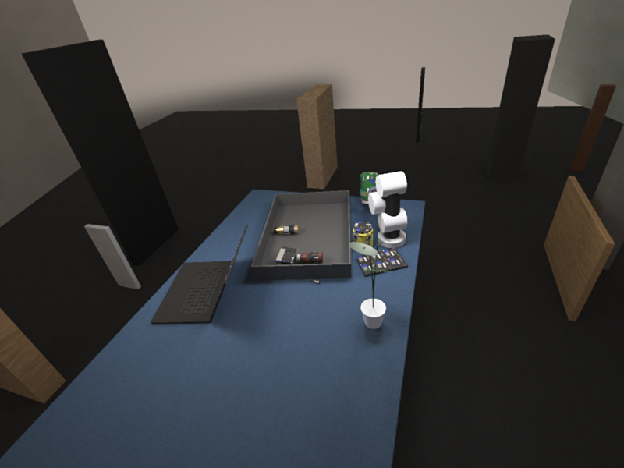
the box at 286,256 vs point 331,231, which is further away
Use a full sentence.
As for the box at 286,256 and point 331,231, the farther away is point 331,231.
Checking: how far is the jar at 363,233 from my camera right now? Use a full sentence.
The image puts the jar at 363,233 at a depth of 1.45 m.
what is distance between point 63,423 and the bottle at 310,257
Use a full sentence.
distance from point 63,423 to the bottle at 310,257 is roughly 0.96 m
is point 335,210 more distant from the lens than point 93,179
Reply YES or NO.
NO
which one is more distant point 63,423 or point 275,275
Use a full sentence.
For point 63,423 versus point 275,275, the deeper object is point 275,275.
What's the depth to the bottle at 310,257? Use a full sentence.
The z-distance from the camera to the bottle at 310,257 is 1.44 m.
